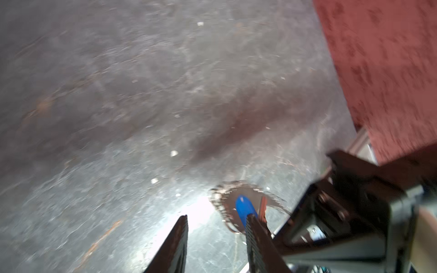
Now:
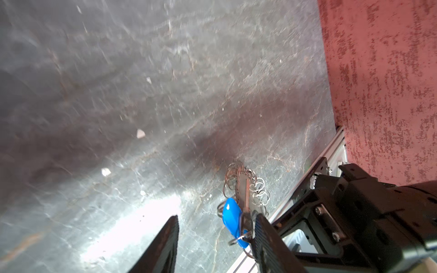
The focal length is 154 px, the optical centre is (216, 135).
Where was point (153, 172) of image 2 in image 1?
[184, 179]
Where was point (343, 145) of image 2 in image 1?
[367, 144]
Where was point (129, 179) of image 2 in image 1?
[169, 185]
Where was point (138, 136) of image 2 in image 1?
[172, 155]
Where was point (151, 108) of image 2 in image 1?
[180, 134]
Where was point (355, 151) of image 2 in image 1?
[383, 150]
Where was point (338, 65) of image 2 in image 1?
[350, 67]
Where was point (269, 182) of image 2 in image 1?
[282, 185]
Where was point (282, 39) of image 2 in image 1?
[283, 58]
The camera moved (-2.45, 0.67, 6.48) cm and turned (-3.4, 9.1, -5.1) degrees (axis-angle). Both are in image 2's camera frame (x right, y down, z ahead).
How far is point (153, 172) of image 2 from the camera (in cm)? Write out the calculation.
In image 1: (184, 179)
Lens distortion: small
Corrected for the turn = (184, 179) rotated by (3.4, -9.1, 5.1) degrees = (155, 167)
Shift in y = 167 - 172 = -5 px, too small to triangulate
Depth by eye: about 18.2 cm
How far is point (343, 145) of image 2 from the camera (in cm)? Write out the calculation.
In image 1: (367, 144)
Lens distortion: small
Corrected for the turn = (367, 144) rotated by (3.4, -9.1, 5.1) degrees = (324, 145)
Shift in x = 324 - 343 = -19 px
Pixels from centre = 324 - 216 = 108 px
Depth = (focal length * move right - pixels from centre * move ahead) / shift = (154 * (-2.45) - 108 * 6.48) / (-19) = (-377.3 - 699.84) / (-19) = -1077.14 / (-19) = 56.7 cm
